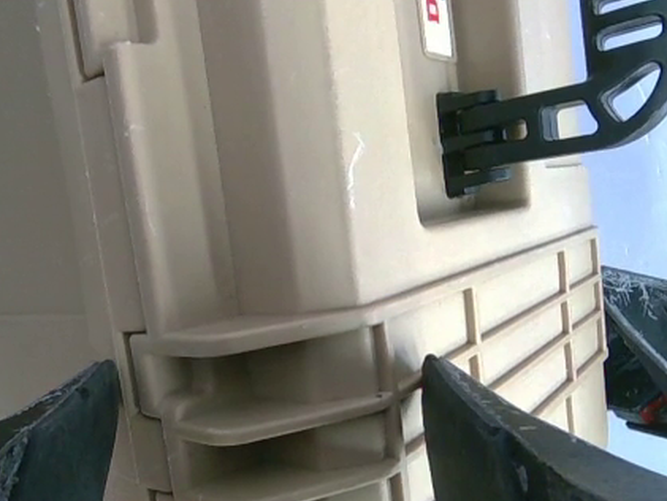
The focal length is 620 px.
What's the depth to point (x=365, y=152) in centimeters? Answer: Point (x=365, y=152) sits about 14cm away.
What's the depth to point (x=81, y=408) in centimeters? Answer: Point (x=81, y=408) sits about 11cm away.
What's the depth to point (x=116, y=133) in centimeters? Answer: Point (x=116, y=133) sits about 13cm away.
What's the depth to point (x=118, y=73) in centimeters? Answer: Point (x=118, y=73) sits about 13cm away.
